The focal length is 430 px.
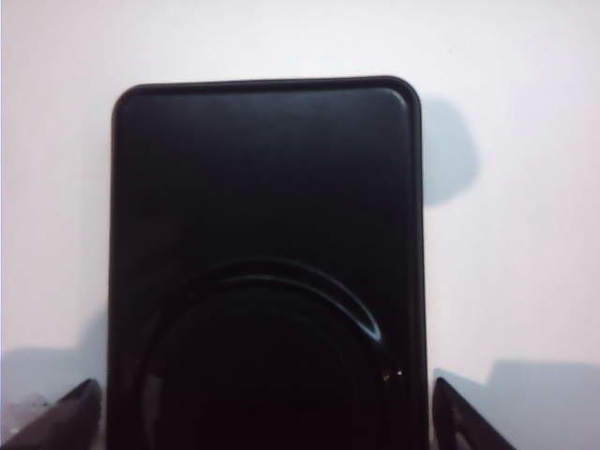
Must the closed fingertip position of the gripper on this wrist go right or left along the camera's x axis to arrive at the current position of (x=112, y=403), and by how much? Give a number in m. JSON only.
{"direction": "left", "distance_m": 0.032}

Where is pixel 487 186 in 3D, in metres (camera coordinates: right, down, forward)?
(0.044, -0.009, 0.104)

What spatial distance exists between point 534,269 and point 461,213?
0.022 meters

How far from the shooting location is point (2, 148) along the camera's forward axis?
11.2 cm

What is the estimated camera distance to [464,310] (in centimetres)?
10.4

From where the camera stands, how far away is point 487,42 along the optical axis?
0.106m

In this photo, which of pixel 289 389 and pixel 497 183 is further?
pixel 497 183

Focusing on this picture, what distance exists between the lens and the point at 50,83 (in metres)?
0.112

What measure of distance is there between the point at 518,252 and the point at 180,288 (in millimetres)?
79

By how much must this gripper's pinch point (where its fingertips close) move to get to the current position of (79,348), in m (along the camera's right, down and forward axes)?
(-0.049, -0.005, 0.014)

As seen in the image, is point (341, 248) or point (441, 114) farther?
point (441, 114)

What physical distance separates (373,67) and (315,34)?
0.017 m

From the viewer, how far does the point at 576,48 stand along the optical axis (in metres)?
0.104

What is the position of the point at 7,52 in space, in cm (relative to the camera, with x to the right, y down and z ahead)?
(-8.0, -4.6, 11.3)

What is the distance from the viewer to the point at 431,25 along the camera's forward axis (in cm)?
10.6

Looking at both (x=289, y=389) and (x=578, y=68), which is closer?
(x=289, y=389)

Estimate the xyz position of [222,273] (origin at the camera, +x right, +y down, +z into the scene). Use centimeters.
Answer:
(-1.7, 1.0, 8.6)

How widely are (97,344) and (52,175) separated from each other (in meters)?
0.045

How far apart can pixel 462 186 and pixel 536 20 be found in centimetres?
4.5

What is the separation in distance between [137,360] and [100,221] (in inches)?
1.63

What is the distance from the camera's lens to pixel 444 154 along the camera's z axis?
10.5 cm

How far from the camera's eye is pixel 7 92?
0.113 m

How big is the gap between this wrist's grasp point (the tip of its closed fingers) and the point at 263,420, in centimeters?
1.3

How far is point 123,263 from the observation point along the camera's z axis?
89 mm
